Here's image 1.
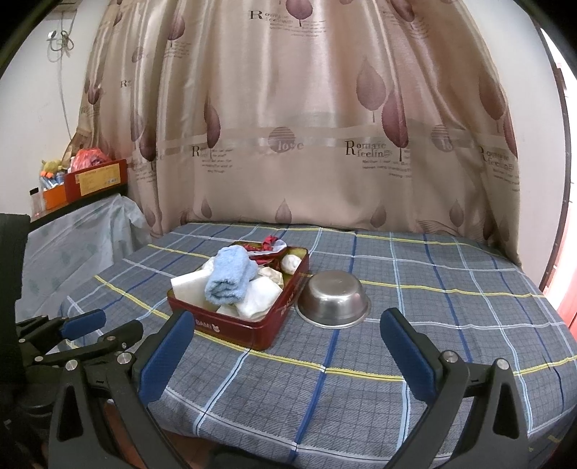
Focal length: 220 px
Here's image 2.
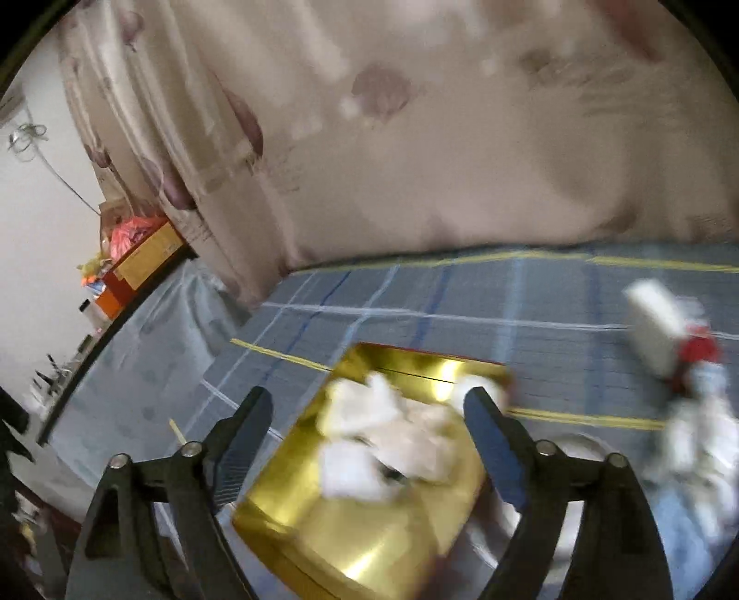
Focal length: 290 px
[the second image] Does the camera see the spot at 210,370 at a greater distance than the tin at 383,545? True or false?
true
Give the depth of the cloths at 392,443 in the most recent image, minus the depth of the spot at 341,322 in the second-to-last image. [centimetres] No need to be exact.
-11cm
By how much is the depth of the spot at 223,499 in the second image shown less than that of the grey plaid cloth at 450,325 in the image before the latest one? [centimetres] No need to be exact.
21cm
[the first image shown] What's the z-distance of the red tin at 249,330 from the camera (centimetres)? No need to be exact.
26cm
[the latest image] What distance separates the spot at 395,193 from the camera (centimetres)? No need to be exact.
38cm
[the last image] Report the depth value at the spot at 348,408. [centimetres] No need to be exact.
25cm
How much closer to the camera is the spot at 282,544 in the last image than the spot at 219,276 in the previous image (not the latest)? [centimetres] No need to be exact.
9cm
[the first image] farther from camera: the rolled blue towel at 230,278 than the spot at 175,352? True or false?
true
